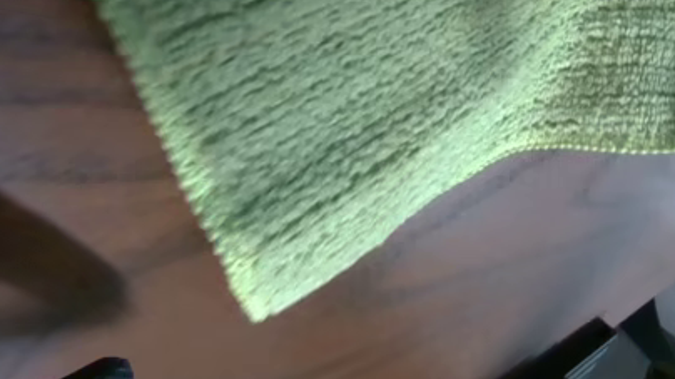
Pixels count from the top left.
**Question:** The spot at pixel [14, 254] is how far from the camera? [centimetres] Tell me briefly.
**Answer:** Somewhere near 8.6 cm.

**Question:** ok so the spot at pixel [659, 209] and the spot at pixel [112, 82], which one is further away from the camera in this shot
Answer in a sentence.
**Answer:** My answer is the spot at pixel [659, 209].

**Question:** depth of the spot at pixel [356, 189]
[centimetres] Tell me briefly.
**Answer:** 12.2 cm, roughly.

